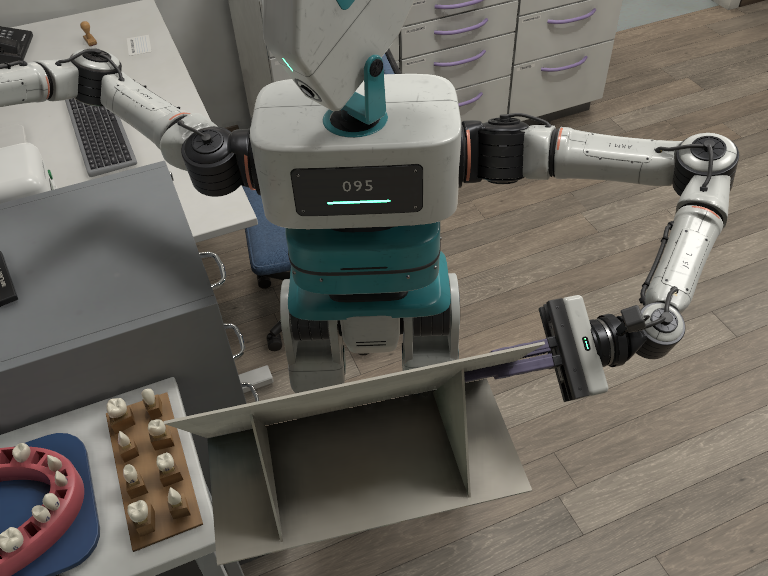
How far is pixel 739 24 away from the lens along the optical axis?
3989 millimetres

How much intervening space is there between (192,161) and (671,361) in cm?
183.6

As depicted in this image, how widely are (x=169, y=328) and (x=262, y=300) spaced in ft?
4.52

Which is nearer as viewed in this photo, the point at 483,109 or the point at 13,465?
the point at 13,465

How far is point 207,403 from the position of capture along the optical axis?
149.8cm

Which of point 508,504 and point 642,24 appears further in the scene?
point 642,24

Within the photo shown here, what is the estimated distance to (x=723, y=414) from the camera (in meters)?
2.29

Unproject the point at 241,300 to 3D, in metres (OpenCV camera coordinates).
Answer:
(-0.521, 0.046, 2.697)

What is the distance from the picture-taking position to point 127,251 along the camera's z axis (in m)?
1.42

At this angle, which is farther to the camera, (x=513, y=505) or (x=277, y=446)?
(x=513, y=505)

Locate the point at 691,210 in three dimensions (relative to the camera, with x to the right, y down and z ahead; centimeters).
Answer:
(43.3, -10.9, 104.0)

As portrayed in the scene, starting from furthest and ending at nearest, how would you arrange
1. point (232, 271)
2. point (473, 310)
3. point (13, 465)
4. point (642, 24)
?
point (642, 24)
point (232, 271)
point (473, 310)
point (13, 465)

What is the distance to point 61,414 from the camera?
1337mm

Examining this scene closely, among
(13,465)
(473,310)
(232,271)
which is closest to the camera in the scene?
(13,465)

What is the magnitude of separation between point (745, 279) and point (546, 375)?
887 mm

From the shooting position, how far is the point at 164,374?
1392mm

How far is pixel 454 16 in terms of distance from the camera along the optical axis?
2747 millimetres

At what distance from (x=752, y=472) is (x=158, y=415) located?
1.73m

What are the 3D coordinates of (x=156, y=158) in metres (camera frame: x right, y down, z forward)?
(-0.643, -0.366, 2.086)

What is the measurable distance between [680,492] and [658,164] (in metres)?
1.35

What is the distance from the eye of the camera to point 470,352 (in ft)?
8.19

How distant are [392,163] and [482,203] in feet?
6.41

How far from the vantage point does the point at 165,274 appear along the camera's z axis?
1377 mm
